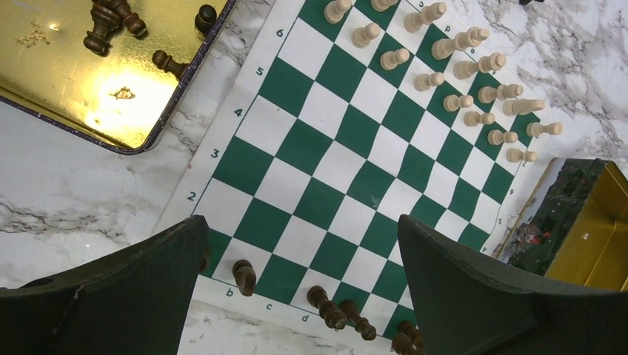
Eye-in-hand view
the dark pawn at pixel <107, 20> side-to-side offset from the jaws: 12.4 cm left.
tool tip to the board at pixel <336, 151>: 14.2 cm.
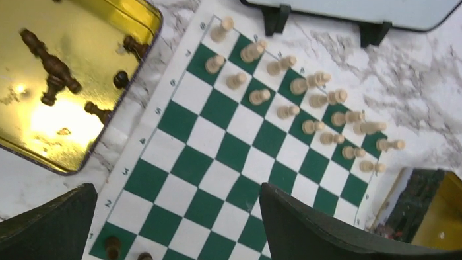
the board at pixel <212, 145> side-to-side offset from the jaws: 3.2 cm right.
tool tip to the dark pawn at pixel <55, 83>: 18.8 cm.
